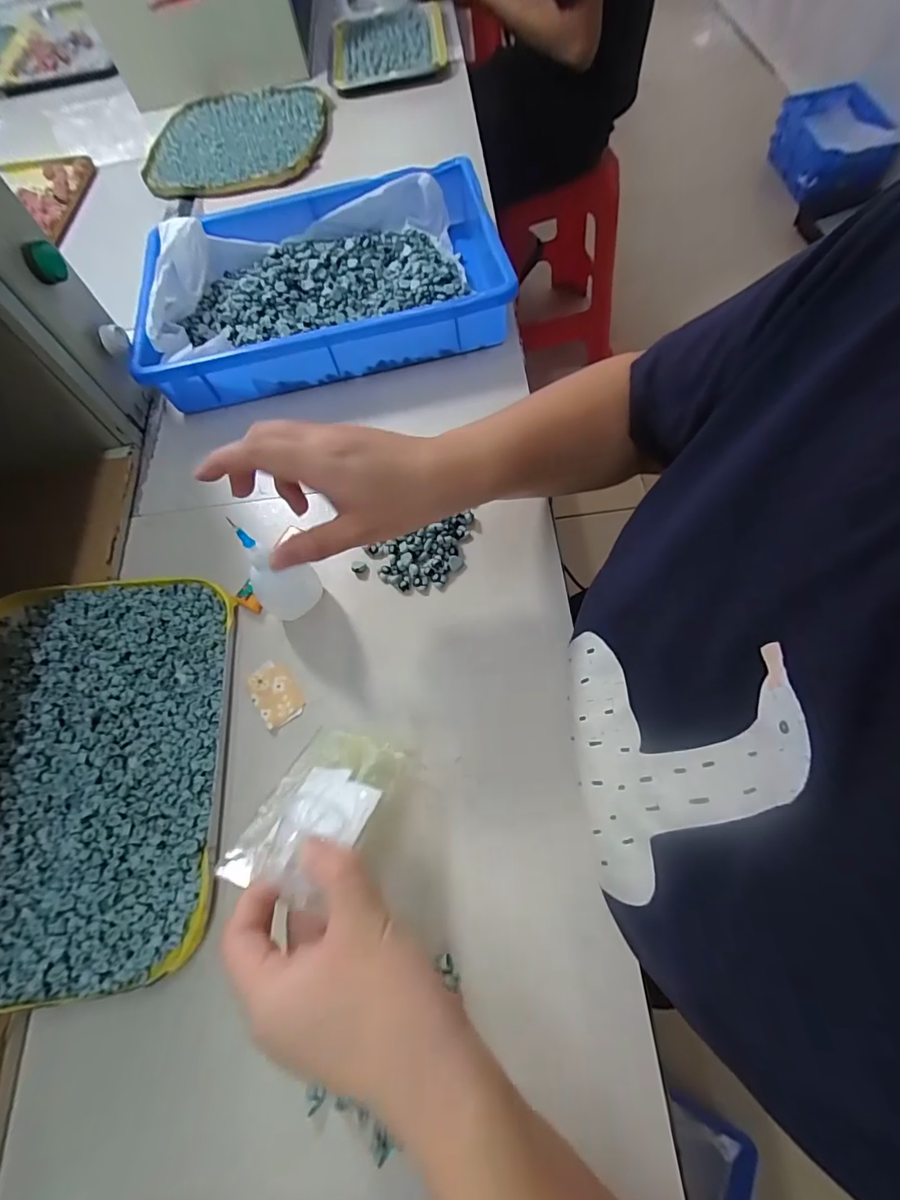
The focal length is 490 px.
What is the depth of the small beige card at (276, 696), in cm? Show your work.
Edge pixels: (259, 667), (291, 721)
True size ≈ 4.7 cm
Size in pixels = √((291 − 259)² + (721 − 667)²) = 63 px
Depth = focal length × true size / size in pixels = 490 × 4.7 / 63 = 36.6 cm
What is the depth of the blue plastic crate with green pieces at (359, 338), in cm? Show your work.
Edge pixels: (133, 333), (506, 251)
True size ≈ 40.4 cm
Size in pixels = √((506 − 133)² + (333 − 251)²) = 382 px
Depth = focal length × true size / size in pixels = 490 × 40.4 / 382 = 51.8 cm
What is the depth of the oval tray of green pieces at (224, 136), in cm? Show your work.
Edge pixels: (144, 161), (328, 131)
True size ≈ 27.7 cm
Size in pixels = √((328 − 144)² + (161 − 131)²) = 186 px
Depth = focal length × true size / size in pixels = 490 × 27.7 / 186 = 73.0 cm
